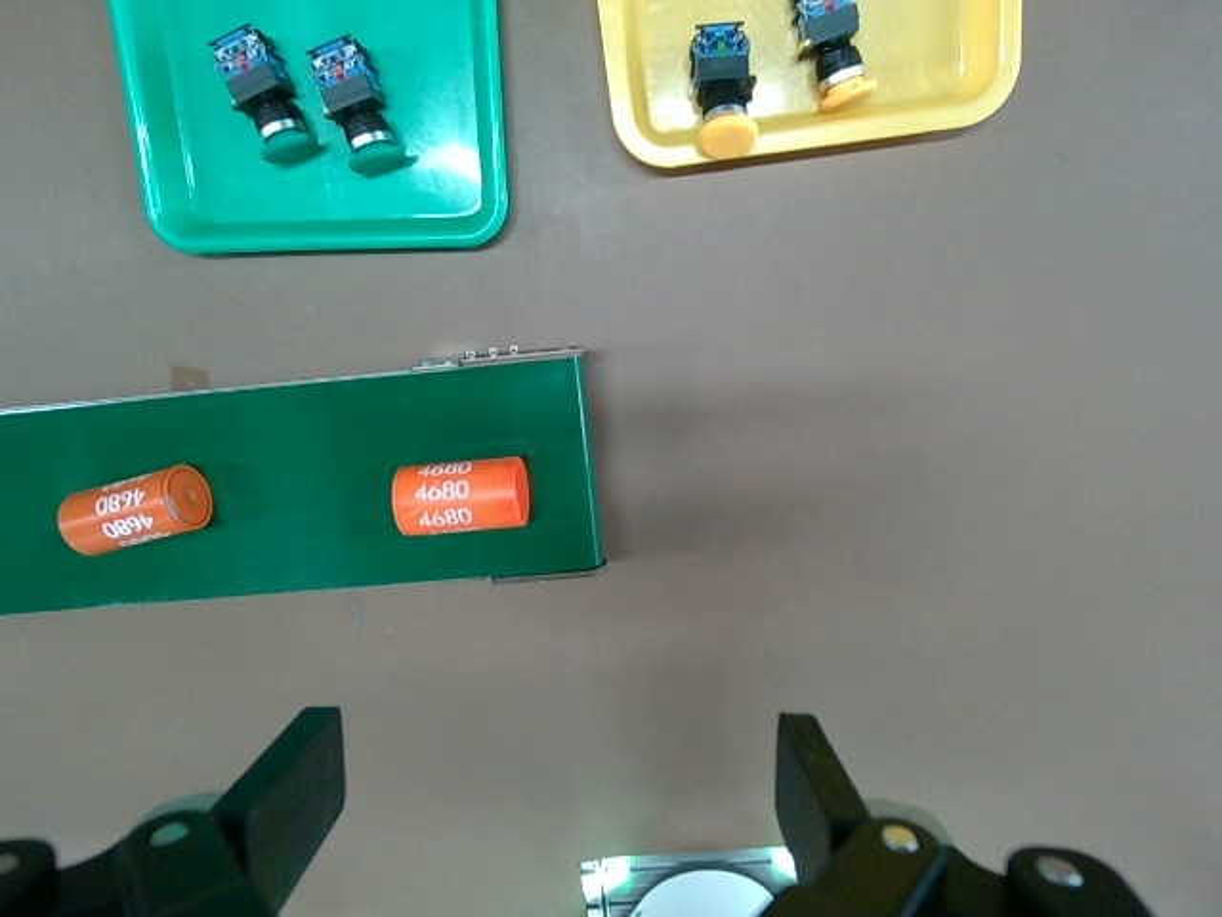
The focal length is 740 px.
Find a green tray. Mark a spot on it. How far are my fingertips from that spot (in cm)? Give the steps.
Where the fingertips would meet: at (567, 730), depth ≈ 16.4 cm
Green tray: at (214, 199), depth ≈ 52.9 cm
Ahead = object depth − fingertip depth = 52.9 − 16.4 = 36.5 cm
Right of the fingertips ≈ -27.9 cm
Down from the fingertips ≈ -24.9 cm
Distance = √(ahead² + right² + down²) = √(36.5² + (-27.9)² + (-24.9)²) = 52.3 cm
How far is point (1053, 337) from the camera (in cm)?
54.2
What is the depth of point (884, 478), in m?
0.573
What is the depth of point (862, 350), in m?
0.548
